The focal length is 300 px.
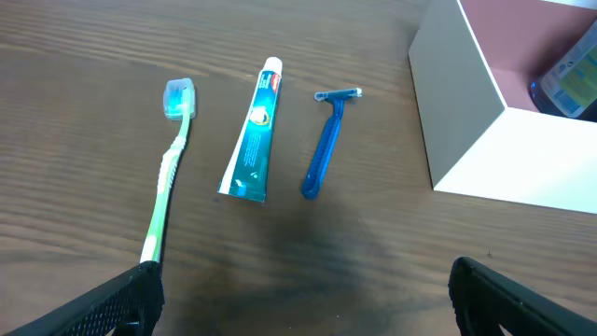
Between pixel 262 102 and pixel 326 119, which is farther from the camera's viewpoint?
pixel 326 119

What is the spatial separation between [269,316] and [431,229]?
0.437 feet

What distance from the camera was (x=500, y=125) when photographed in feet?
0.611

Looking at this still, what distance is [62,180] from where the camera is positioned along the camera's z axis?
21.3 centimetres

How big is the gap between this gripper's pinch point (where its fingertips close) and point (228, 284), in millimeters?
110

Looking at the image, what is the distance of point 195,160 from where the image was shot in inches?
9.31

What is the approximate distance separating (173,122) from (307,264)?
0.161 meters

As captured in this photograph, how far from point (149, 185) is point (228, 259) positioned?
0.081 m

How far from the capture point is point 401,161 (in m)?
0.261

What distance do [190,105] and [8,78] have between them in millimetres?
162

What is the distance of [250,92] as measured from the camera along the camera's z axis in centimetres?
28.6

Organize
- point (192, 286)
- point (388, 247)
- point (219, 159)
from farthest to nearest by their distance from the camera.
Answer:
point (219, 159) > point (388, 247) > point (192, 286)

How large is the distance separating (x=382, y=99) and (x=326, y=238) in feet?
0.532

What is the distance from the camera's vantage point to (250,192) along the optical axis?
0.719 feet

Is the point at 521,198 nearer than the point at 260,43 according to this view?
Yes

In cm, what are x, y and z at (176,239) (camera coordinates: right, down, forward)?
(-8.2, 4.7, 20.0)

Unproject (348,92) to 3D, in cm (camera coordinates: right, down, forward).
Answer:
(4.5, -7.1, 28.3)

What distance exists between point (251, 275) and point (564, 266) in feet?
0.754

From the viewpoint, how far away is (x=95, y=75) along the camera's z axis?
10.84 inches

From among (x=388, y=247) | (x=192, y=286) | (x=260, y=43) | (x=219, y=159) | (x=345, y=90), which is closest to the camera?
(x=192, y=286)

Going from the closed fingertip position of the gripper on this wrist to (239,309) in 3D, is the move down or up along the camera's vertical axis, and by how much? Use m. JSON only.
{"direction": "down", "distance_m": 0.051}

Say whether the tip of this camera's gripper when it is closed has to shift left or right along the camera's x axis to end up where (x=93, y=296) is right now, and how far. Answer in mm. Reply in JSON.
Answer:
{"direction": "left", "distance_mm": 49}

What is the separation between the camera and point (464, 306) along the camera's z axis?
0.083m

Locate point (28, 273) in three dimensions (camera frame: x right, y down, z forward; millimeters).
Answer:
(-161, 62, 178)

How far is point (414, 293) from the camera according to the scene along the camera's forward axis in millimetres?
199

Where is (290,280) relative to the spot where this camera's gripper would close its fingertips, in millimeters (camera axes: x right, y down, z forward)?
(-5, 38, 99)

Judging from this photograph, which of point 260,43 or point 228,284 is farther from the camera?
point 260,43
